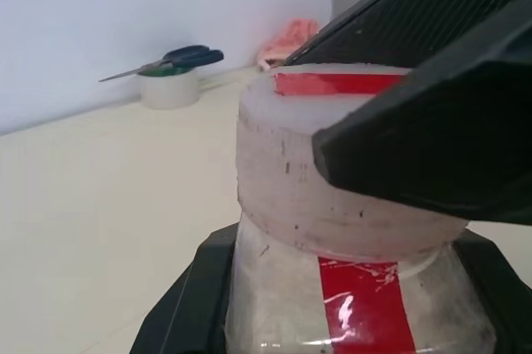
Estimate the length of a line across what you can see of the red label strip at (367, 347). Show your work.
True size ≈ 1.1 cm
Endpoints: (334, 351), (413, 343)
Apparent size = √((413 − 334)² + (351 − 343)²) = 79 px
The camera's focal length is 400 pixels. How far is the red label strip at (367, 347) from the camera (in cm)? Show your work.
Distance from the camera = focal length × true size ÷ apparent size = 400 × 1.1 ÷ 79 = 5.6 cm
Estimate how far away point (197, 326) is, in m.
0.060
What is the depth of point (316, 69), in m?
0.069
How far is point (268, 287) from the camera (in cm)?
6.2
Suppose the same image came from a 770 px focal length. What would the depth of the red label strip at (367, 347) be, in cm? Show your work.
Distance from the camera = focal length × true size ÷ apparent size = 770 × 1.1 ÷ 79 = 10.7 cm
